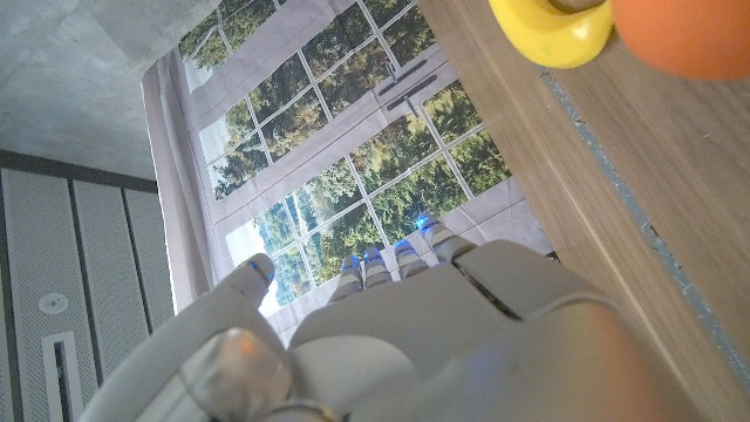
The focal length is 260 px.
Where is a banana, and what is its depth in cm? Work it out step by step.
Location: (551, 28)
Opposite edges: (505, 34), (611, 34)
Apparent size = 611 − 505 = 106 px
Physical size ≈ 8.2 cm
Depth = focal length × physical size ÷ apparent size = 260 × 8.2 ÷ 106 = 20.1 cm
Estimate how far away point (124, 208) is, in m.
1.285
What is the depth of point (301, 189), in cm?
66.2
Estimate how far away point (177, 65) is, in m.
0.903
